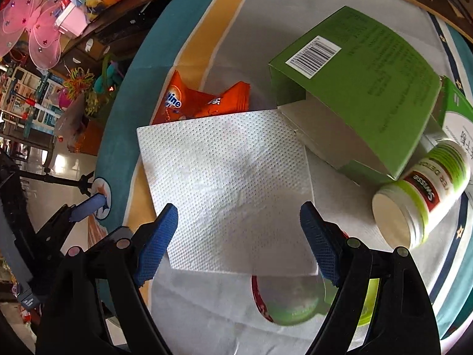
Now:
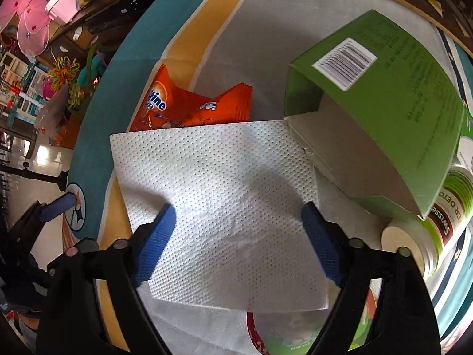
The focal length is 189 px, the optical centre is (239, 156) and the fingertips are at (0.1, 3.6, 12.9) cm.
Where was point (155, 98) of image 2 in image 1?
[172, 98]
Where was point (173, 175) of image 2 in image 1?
[188, 158]
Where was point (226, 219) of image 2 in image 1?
[233, 192]
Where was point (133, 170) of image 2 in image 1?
[156, 155]
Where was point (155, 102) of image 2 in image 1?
[172, 102]
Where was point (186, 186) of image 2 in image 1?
[199, 165]
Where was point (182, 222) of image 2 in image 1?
[197, 197]
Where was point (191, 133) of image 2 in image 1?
[201, 122]
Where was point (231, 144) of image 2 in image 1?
[234, 130]
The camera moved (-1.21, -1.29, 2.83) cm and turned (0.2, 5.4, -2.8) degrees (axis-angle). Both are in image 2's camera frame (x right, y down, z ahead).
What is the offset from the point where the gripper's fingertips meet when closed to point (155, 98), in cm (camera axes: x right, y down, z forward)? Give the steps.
In image 1: (172, 98)
Lens distortion: too large to triangulate
Estimated depth: about 12.4 cm
Right of the camera: about -6.1 cm
Down from the camera: about -4.3 cm
From the fingertips = (right, down, depth) - fingertips = (-6.1, -4.3, 12.4) - (0.1, 3.6, 12.9) = (-6.2, -7.9, -0.5) cm
Between the fingers? no
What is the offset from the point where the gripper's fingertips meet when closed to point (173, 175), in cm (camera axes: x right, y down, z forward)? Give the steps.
In image 1: (188, 158)
Lens distortion: small
Corrected for the turn = (188, 158) rotated by (-0.2, -5.4, 2.8) degrees = (168, 156)
Parallax in y = 156 - 175 = -19 px
Pixels from centre = 156 - 156 = 0 px
Depth = (focal length * move down - pixels from centre * move ahead) / parallax = (189 * (-1.29) - 0 * 2.83) / (-19) = (-243.81 - 0) / (-19) = -243.81 / (-19) = 12.8 cm
Right of the camera: about -4.7 cm
Down from the camera: about 1.4 cm
From the fingertips = (right, down, depth) - fingertips = (-4.7, 1.4, 12.8) - (0.1, 3.6, 12.9) = (-4.8, -2.2, -0.1) cm
Between the fingers? no
